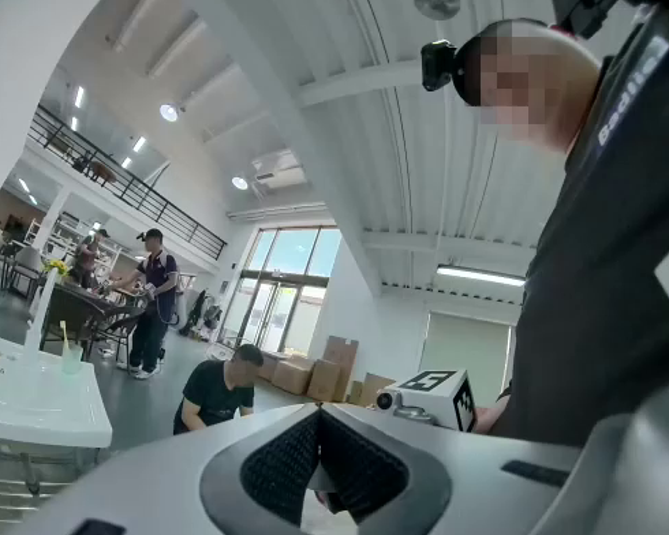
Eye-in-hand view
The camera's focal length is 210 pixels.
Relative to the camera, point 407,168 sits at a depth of 1.83 m.
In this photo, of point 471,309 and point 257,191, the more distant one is point 257,191.
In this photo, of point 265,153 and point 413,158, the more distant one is point 265,153.
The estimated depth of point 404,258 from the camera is 3.27 m.
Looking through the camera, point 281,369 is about 3.41 m away.
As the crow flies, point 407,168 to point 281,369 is 3.59 m.
